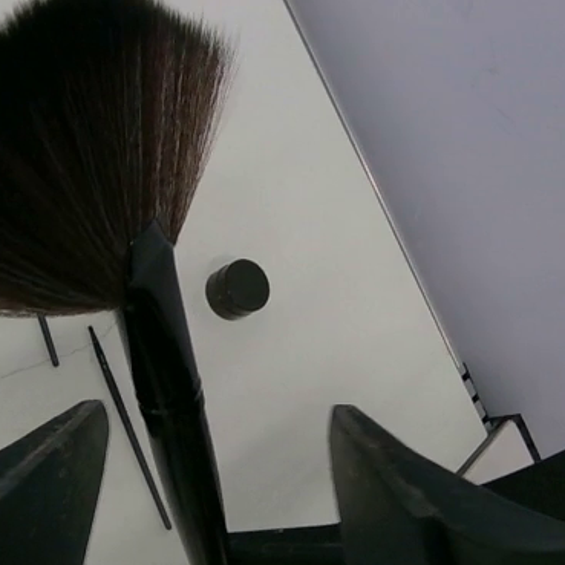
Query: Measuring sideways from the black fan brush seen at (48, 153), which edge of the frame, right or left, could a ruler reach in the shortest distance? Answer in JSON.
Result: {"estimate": "left"}
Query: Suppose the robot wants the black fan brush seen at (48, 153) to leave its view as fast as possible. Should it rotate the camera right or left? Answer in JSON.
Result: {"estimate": "right"}
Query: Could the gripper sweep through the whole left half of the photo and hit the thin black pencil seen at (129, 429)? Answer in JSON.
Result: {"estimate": "yes"}
